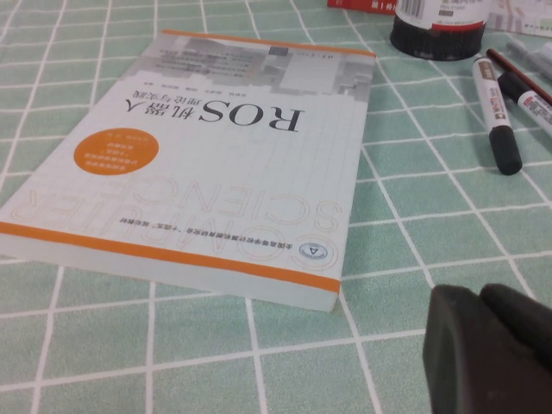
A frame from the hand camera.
1. Estimate how far from the lens the pen at [495, 111] is. Report lengths in centimetres.
It's roughly 37.9 centimetres from the lens.
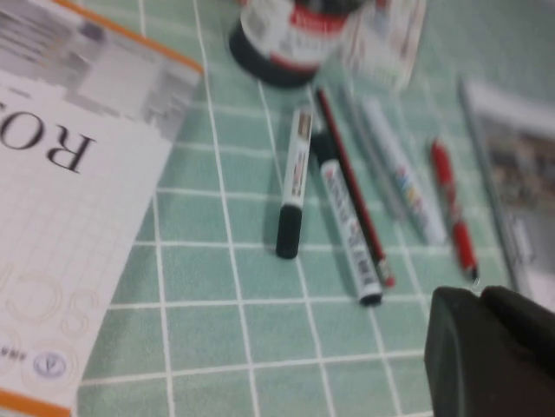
2. Estimate how far from the lens pixel [542, 129] is. Report lengths in centimetres.
It's roughly 59.5 centimetres from the lens.
